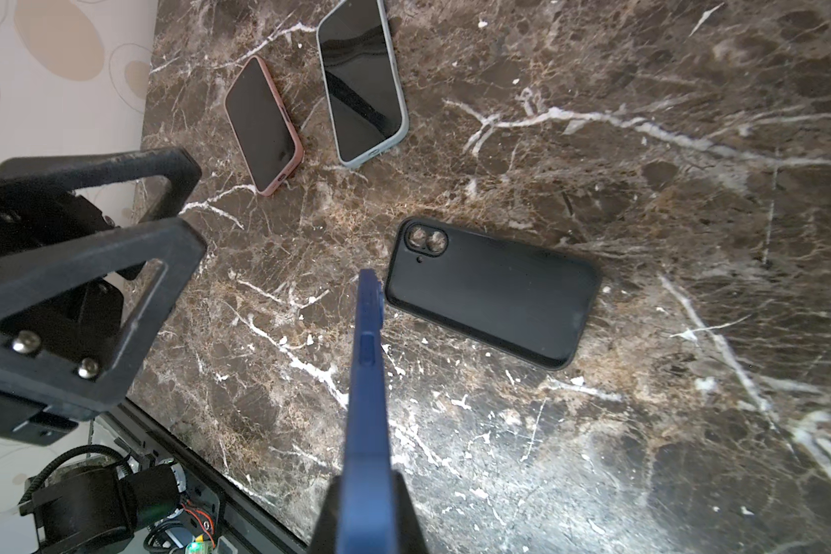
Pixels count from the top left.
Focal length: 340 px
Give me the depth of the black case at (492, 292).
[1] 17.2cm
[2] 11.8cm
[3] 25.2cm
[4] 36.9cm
[3] 25.2cm
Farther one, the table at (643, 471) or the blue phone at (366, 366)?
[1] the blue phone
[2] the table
[2] the table
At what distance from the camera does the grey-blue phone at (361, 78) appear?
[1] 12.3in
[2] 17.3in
[1] 12.3in
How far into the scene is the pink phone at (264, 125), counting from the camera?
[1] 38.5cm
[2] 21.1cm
[1] 38.5cm
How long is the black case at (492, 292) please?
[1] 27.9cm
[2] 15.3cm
[2] 15.3cm
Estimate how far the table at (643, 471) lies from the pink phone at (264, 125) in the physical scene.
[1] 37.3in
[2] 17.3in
[2] 17.3in
